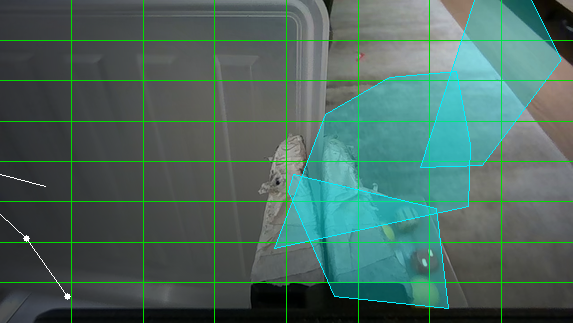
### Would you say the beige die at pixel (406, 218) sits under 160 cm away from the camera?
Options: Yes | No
Yes

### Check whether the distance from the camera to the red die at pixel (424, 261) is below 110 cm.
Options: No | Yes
Yes

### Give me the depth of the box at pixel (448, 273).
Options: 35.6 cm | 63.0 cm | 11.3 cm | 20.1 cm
63.0 cm

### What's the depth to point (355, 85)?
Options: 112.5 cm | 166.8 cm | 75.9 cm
112.5 cm

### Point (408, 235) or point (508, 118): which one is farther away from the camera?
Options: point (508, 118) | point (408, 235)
point (508, 118)

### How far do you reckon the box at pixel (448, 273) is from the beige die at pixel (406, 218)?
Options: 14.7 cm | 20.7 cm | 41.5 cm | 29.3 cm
14.7 cm

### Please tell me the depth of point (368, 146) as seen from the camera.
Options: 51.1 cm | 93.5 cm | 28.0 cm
93.5 cm

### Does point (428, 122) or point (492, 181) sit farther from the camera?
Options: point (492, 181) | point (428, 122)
point (428, 122)

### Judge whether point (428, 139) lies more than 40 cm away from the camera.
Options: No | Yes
Yes

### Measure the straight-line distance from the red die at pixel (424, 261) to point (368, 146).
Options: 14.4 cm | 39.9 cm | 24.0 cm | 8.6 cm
39.9 cm

